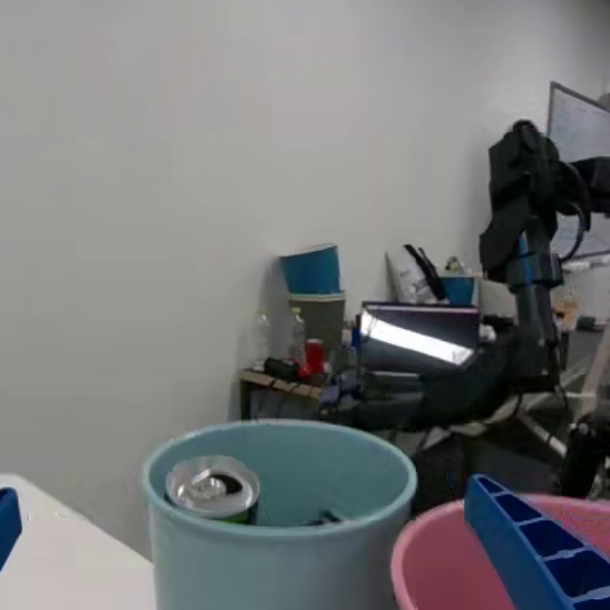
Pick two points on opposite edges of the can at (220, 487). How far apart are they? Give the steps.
Physical size: about 5.3 cm
Endpoints: (167, 479), (258, 494)
Size in the image = sqrt((258 - 167)^2 + (494 - 479)^2) = 92 px
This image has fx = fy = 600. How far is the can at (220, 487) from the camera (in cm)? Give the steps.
Depth = focal length * physical size / size in the image = 600 * 5.3 / 92 = 34.6 cm
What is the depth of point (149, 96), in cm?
157.8
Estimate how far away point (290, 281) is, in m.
2.003
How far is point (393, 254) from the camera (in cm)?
250.7
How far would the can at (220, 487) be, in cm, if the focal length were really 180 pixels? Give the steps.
Depth = focal length * physical size / size in the image = 180 * 5.3 / 92 = 10.4 cm
